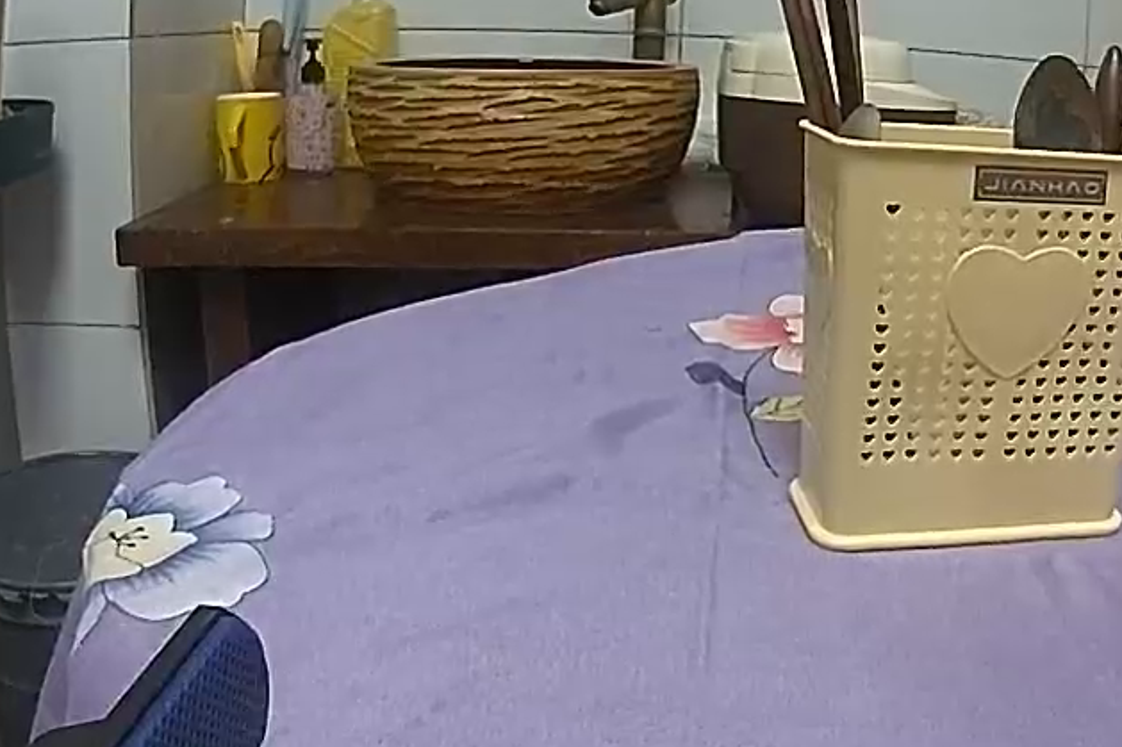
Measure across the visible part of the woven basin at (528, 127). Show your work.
True span ~ 13.5 cm
Edges: (522, 61), (522, 202)
Span in the image = 202 - 61 = 141 px
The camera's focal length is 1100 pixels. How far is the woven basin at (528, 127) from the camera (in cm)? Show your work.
Distance from the camera = focal length * true span / span in the image = 1100 * 13.5 / 141 = 105.3 cm
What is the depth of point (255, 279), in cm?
101.4
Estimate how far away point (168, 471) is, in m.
0.422
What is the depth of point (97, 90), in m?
0.964
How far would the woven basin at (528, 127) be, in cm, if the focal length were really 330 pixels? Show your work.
Distance from the camera = focal length * true span / span in the image = 330 * 13.5 / 141 = 31.6 cm
